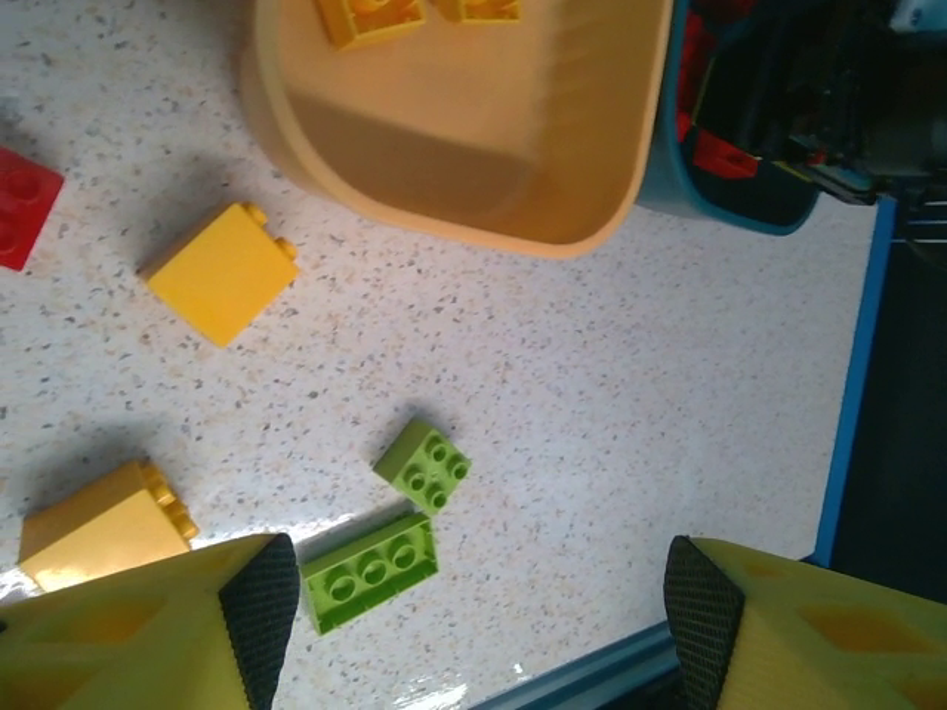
The direct distance between the lime green lego at column 422, row 465 and the yellow block at column 218, row 277 works out to 122 millimeters.
Edge to edge, the lime green lego at column 422, row 465 spans 36 millimeters.
As far as I can tell, the lime green lego at column 422, row 465 is 262 millimeters from the camera.
Side to side, the width of the yellow block at column 218, row 277 is about 38 millimeters.
